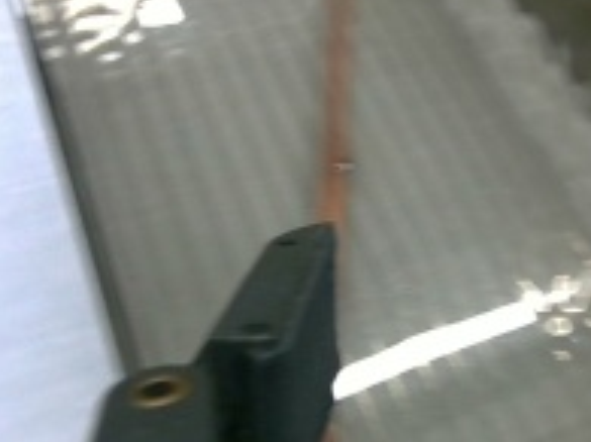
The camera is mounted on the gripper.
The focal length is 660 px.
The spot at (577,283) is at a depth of 20.9 cm.
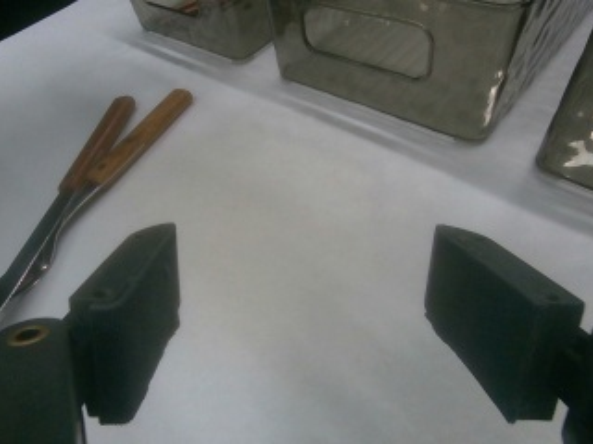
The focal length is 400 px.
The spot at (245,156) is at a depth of 24.9 cm.
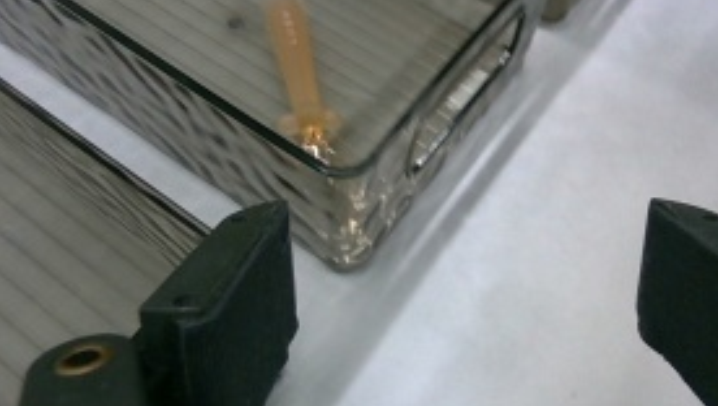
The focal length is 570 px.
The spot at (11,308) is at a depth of 22.1 cm.
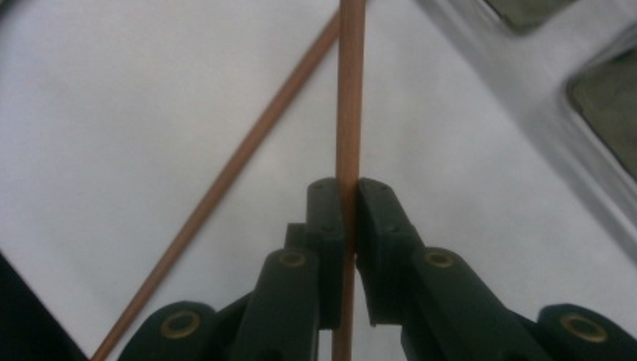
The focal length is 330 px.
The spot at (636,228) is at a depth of 15.4 cm.
